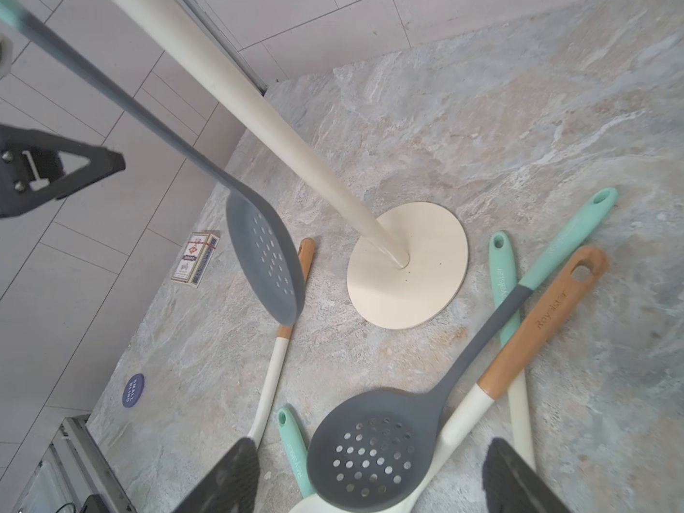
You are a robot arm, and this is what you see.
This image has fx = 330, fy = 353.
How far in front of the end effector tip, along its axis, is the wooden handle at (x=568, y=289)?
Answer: Around 0.140 m.
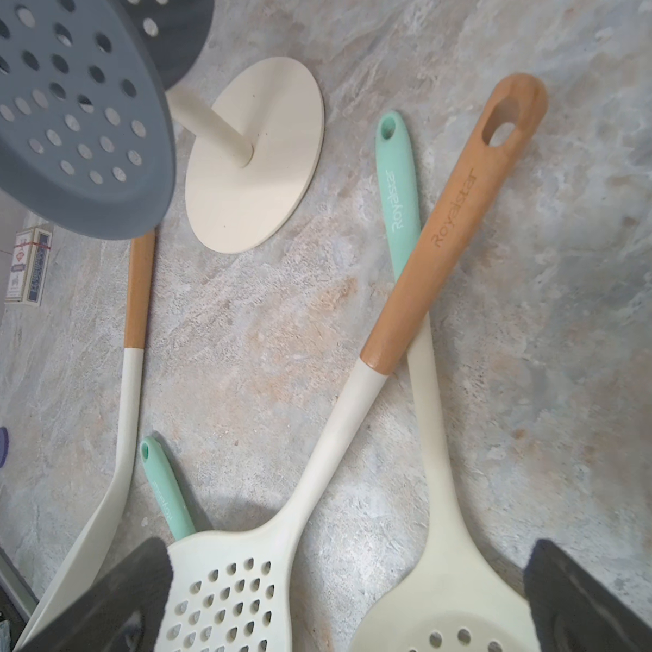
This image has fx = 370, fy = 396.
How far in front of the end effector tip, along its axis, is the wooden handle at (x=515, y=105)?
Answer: Around 0.105 m.
